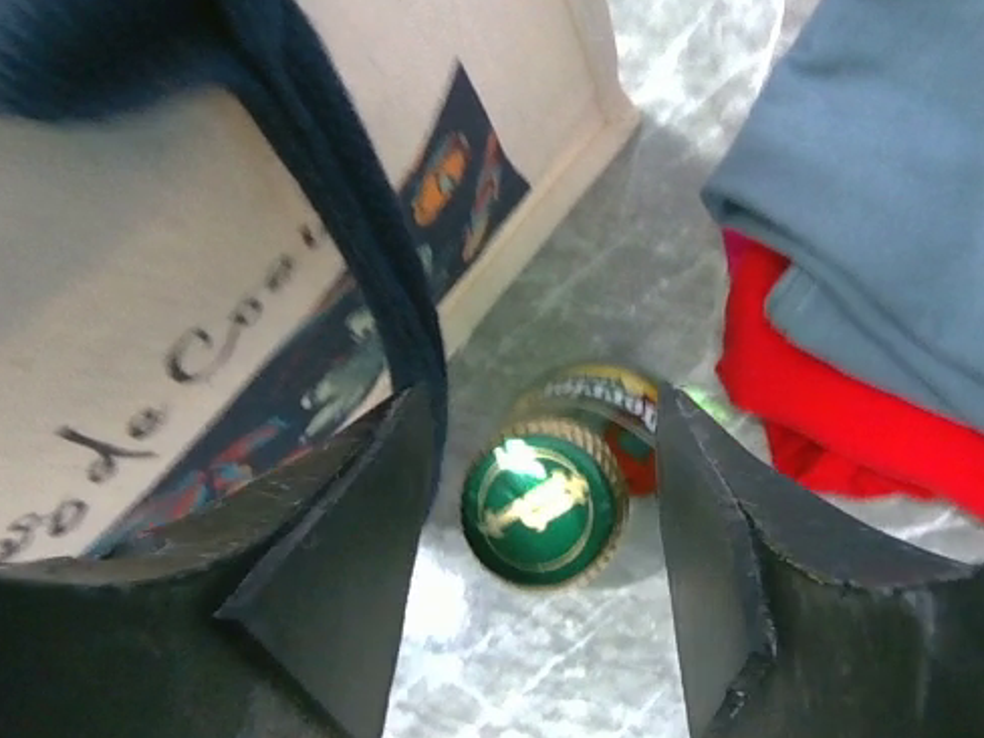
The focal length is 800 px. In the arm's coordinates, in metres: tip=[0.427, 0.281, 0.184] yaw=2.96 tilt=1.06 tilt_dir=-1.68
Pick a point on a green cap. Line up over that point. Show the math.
Green cap: pixel (545, 499)
Going straight down, the gripper lands at: (539, 406)
Offset right in the picture ≈ 0.005 m
Offset up in the picture ≈ -0.016 m
Picture right, in the arm's axes = (cos(yaw), sin(yaw)) = (cos(2.96), sin(2.96)) = (-0.984, 0.181)
Picture up, in the arm's axes = (-sin(yaw), cos(yaw)) = (-0.181, -0.984)
Move = offset right · picture right + offset up · picture up = 0.005 · (-0.984, 0.181) + (-0.016) · (-0.181, -0.984) = (-0.002, 0.017) m
New position = tip + move = (0.427, 0.281) + (-0.002, 0.017) = (0.425, 0.298) m
Length of the move = √((-0.002)² + 0.017²) = 0.017 m
Lined up already (within 0.02 m)? 0.017 < 0.02, so yes
